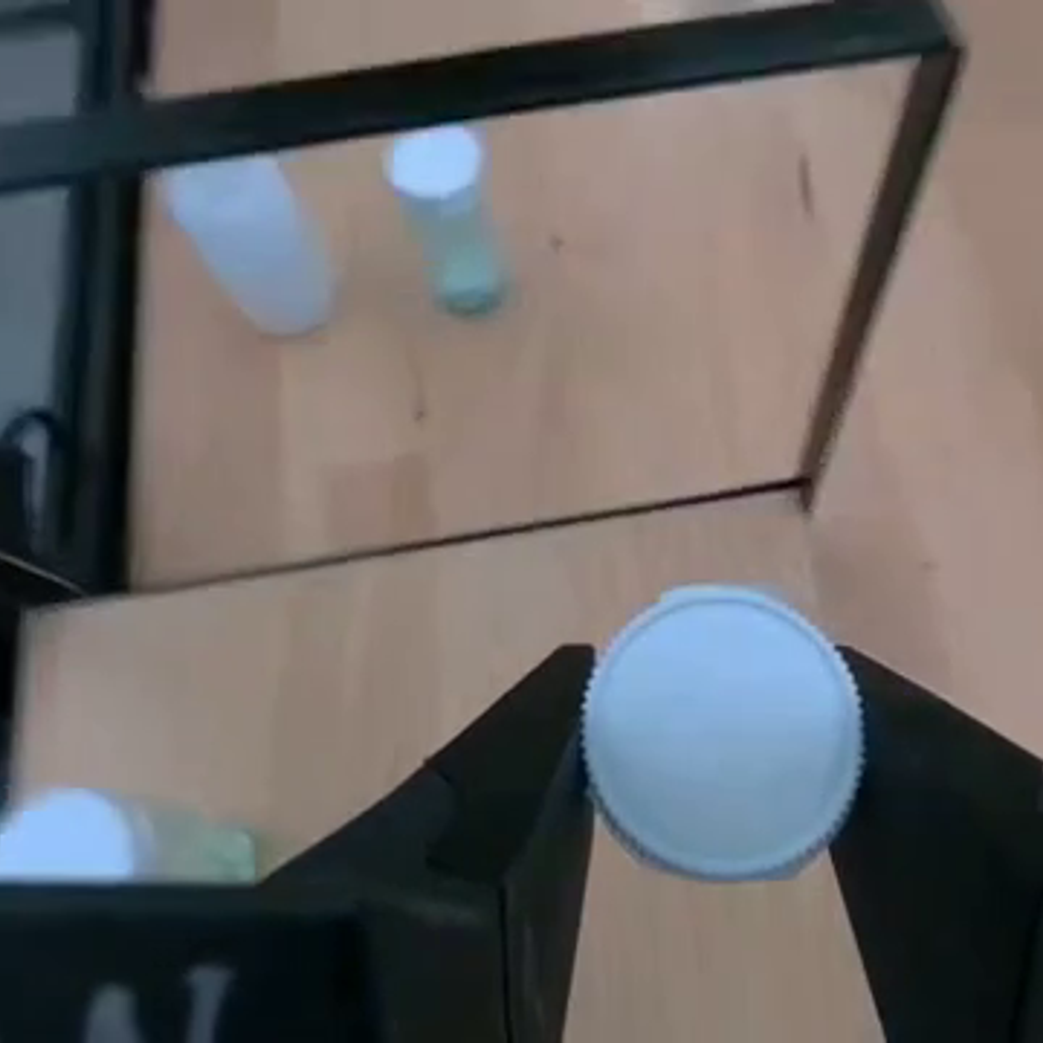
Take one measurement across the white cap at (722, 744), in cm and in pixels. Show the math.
True size: about 2.7 cm
Edges: (722, 586), (722, 879)
Apparent size = 879 - 586 = 293 px
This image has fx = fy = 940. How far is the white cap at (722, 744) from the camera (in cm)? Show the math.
Distance from the camera = focal length * true size / apparent size = 940 * 2.7 / 293 = 8.7 cm
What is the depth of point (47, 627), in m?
0.234
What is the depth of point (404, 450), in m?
0.298
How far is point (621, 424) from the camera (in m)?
0.297
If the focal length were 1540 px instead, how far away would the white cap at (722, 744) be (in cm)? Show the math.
Distance from the camera = focal length * true size / apparent size = 1540 * 2.7 / 293 = 14.2 cm
